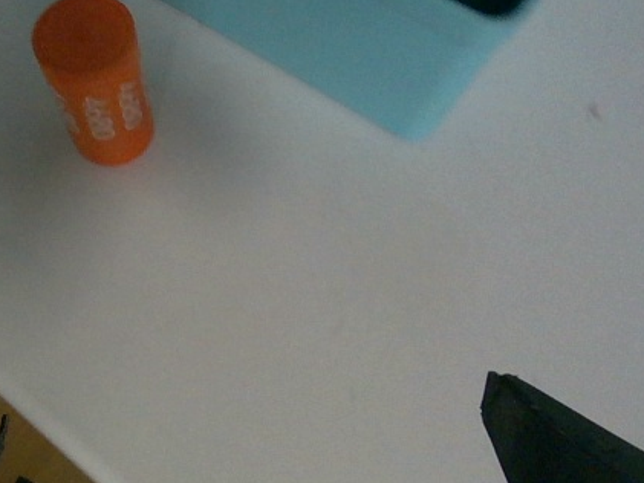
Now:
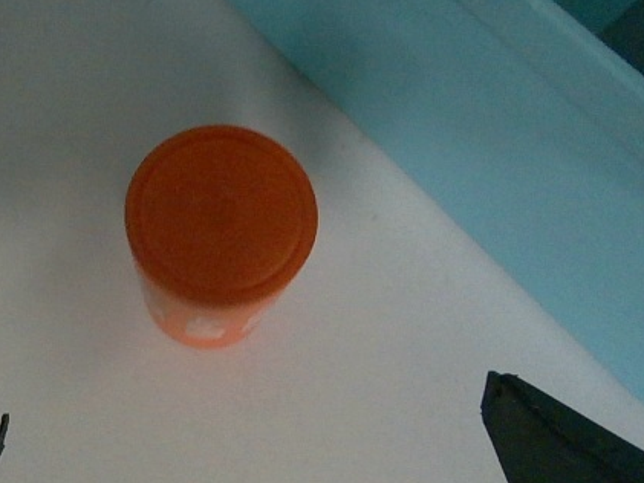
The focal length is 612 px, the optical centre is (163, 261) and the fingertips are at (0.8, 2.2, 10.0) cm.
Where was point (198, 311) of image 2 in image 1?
[83, 85]
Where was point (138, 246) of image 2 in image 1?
[41, 57]
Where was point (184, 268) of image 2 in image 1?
[68, 59]
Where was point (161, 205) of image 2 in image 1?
[49, 34]
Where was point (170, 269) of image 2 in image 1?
[61, 62]
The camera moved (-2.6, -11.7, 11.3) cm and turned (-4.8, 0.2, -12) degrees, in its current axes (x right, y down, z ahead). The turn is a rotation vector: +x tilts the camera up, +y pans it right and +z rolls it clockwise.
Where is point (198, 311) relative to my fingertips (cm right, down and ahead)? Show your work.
In image 1: (83, 85)
Lens distortion: small
Corrected for the turn = (83, 85) rotated by (4.8, -0.2, 12) degrees = (123, 15)
Shift in y = 15 - 311 = -296 px
Pixels from centre = 15 - 261 = -246 px
Depth = (focal length · move down - pixels from centre · move ahead) / shift = (612 · (-11.7) - (-246) · 11.3) / (-296) = (-7160.4 - (-2779.8)) / (-296) = -4380.6 / (-296) = 14.8 cm
Right of the camera = (x - centre x) · depth / focal length = (198 - 163) · 14.8 / 612 = 0.8 cm
Down from the camera = (y - centre y) · depth / focal length = (311 - 261) · 14.8 / 612 = 1.2 cm
Offset = (right, down, depth) - fingertips = (0.8, 1.2, 14.8) - (0.8, 2.2, 10.0) = (0.0, -1.0, 4.8) cm
Would closing now pinch that exact spot? no
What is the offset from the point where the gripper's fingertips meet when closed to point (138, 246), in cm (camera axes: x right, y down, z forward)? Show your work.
In image 1: (41, 57)
Lens distortion: small
Corrected for the turn = (41, 57) rotated by (4.8, -0.2, 12) degrees = (87, -24)
Shift in y = -24 - 246 = -270 px
Pixels from centre = -24 - 261 = -285 px
Depth = (focal length · move down - pixels from centre · move ahead) / shift = (612 · (-11.7) - (-285) · 11.3) / (-270) = (-7160.4 - (-3220.5)) / (-270) = -3939.9 / (-270) = 14.6 cm
Right of the camera = (x - centre x) · depth / focal length = (138 - 163) · 14.6 / 612 = -0.6 cm
Down from the camera = (y - centre y) · depth / focal length = (246 - 261) · 14.6 / 612 = -0.4 cm
Offset = (right, down, depth) - fingertips = (-0.6, -0.4, 14.6) - (0.8, 2.2, 10.0) = (-1.4, -2.6, 4.6) cm
Would closing now pinch that exact spot? no
